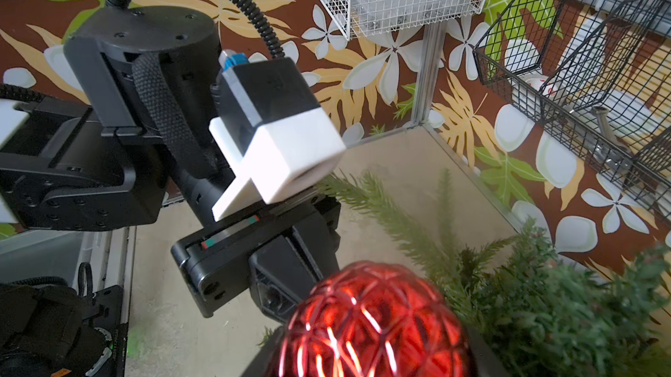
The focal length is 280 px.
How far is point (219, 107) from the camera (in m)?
0.111
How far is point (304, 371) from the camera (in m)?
0.065
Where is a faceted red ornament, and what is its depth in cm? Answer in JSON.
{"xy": [376, 363], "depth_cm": 6.1}
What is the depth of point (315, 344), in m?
0.066
